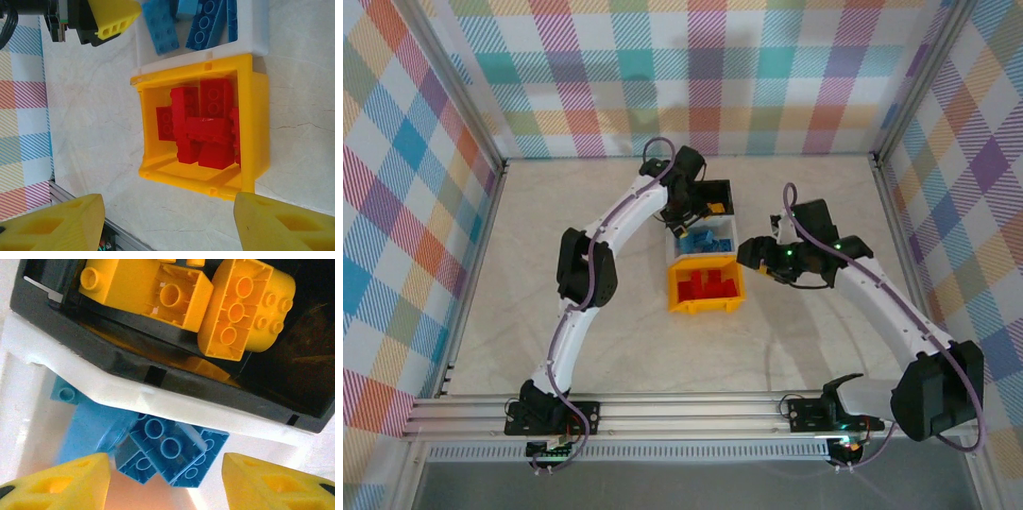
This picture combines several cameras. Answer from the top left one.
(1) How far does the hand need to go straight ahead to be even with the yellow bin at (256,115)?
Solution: Looks like 9.4 cm.
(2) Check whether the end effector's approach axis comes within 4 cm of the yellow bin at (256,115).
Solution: no
